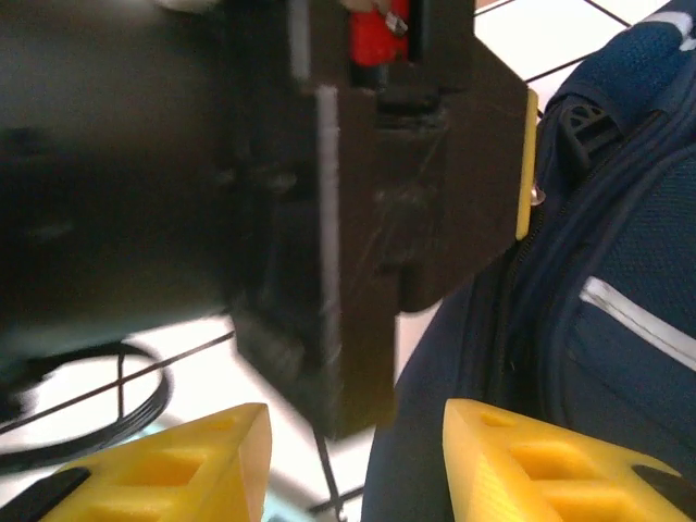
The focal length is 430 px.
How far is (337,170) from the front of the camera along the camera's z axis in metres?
0.04

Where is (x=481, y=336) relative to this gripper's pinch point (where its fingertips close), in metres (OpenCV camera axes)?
(0.043, -0.011, 0.051)

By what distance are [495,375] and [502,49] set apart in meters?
0.28

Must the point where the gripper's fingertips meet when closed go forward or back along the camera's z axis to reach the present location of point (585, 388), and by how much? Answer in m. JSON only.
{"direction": "forward", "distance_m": 0.051}

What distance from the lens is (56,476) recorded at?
6.2 cm

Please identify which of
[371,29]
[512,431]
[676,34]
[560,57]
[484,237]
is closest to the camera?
[371,29]

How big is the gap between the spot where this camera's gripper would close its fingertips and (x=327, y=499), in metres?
0.12

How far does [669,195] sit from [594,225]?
0.03m

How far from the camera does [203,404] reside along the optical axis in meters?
0.22

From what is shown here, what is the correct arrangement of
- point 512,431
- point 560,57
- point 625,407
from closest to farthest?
point 512,431, point 625,407, point 560,57

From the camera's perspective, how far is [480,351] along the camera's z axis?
0.468 feet

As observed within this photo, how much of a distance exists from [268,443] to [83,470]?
38 millimetres

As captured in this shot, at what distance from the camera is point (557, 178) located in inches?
7.07

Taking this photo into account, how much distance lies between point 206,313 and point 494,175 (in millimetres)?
65

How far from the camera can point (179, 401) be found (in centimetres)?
22.7

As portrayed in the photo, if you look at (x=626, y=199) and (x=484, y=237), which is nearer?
(x=484, y=237)

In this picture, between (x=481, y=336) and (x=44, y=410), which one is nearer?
(x=481, y=336)

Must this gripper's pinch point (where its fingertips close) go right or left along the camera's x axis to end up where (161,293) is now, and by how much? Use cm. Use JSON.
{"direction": "left", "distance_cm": 2.8}

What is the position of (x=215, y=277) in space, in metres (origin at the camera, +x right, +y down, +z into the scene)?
(-0.019, 0.002, 0.061)

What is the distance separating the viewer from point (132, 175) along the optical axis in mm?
52

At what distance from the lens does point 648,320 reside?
0.14m

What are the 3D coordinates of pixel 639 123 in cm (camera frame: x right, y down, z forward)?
(12.9, -6.2, 18.7)

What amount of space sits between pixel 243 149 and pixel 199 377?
201 mm

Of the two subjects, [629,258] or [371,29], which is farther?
[629,258]

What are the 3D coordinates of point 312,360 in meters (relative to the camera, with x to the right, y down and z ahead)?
(-0.004, 0.011, 0.052)

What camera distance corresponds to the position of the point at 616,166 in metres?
0.17

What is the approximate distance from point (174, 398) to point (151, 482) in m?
0.17
